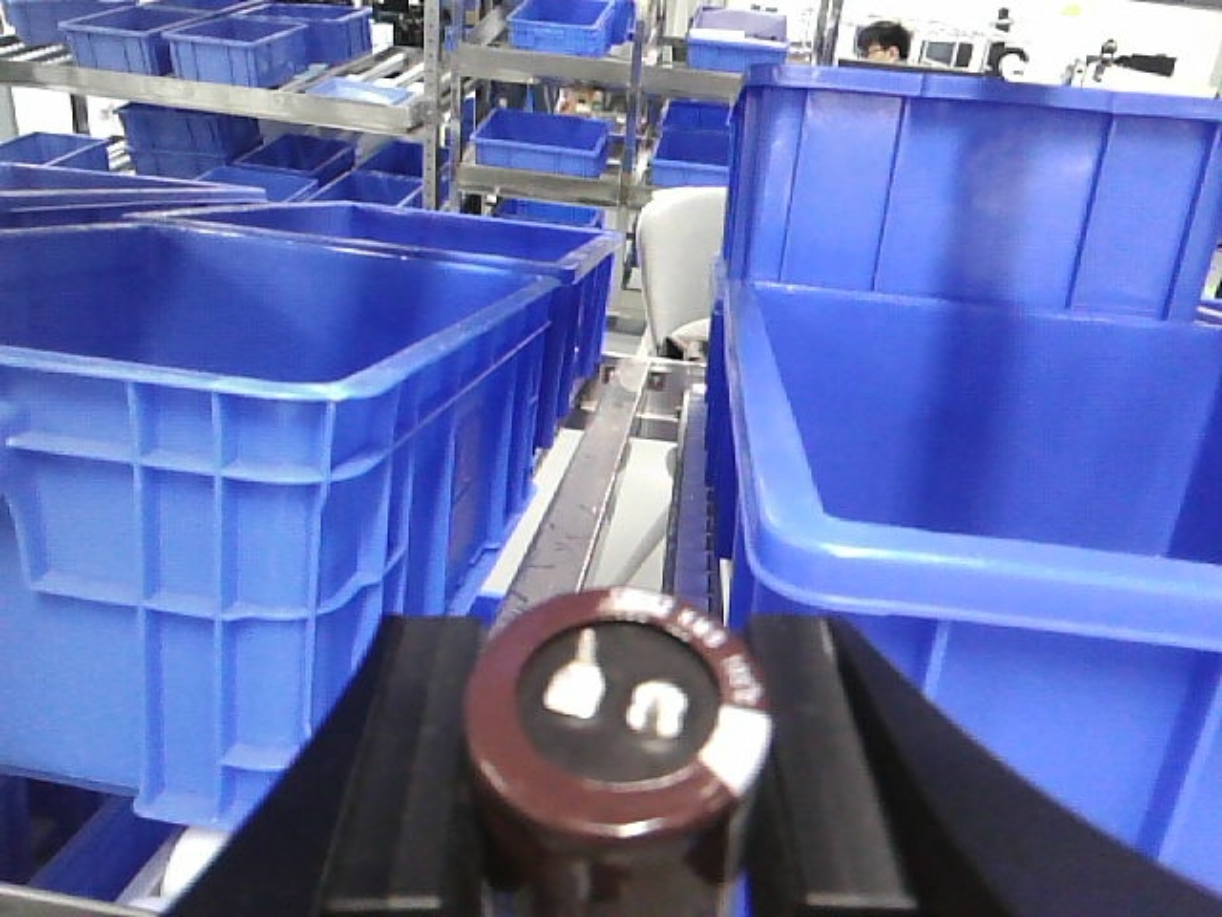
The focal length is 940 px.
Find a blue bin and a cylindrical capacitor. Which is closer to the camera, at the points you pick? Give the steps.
Blue bin: at (291, 467), depth ≈ 30.7 cm
Cylindrical capacitor: at (621, 726), depth ≈ 8.6 cm
Compare the depths: 8.6 < 30.7
Closer to the camera: cylindrical capacitor
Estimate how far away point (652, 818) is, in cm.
7.8
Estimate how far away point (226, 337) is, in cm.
72.1
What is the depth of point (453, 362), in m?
0.421
